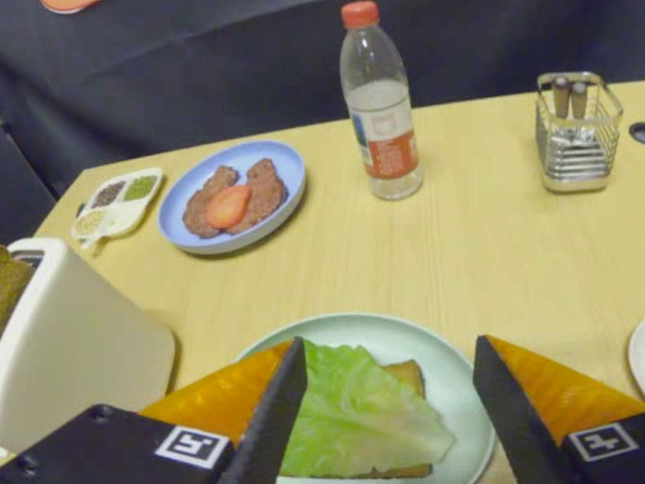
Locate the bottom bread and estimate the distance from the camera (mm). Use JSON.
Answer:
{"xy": [408, 375], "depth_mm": 264}

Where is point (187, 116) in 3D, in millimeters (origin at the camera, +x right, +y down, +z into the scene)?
(-287, -279, 746)

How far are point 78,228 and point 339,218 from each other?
1.444ft

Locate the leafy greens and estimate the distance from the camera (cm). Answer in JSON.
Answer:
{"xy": [356, 424], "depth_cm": 23.9}

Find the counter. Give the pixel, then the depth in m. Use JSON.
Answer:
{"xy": [528, 264], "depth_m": 0.320}

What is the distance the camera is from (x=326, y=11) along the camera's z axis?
1.840 feet

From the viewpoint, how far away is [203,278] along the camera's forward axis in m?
0.435

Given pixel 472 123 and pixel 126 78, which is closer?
pixel 472 123

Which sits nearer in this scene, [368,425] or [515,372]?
[515,372]

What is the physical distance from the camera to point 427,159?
1.590ft

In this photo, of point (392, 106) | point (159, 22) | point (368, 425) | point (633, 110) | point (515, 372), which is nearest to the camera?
point (515, 372)

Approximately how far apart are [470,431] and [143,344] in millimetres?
268

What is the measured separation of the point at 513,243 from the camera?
344 mm

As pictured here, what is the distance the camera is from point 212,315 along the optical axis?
0.390 meters

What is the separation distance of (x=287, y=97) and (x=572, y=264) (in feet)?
1.956

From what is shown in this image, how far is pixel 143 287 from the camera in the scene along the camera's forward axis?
45.2 cm

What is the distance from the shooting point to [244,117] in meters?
0.741

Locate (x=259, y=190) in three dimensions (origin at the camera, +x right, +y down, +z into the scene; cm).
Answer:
(-8.2, -7.3, 49.8)

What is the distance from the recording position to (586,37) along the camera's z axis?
51.2 cm

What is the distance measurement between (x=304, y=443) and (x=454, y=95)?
677 millimetres
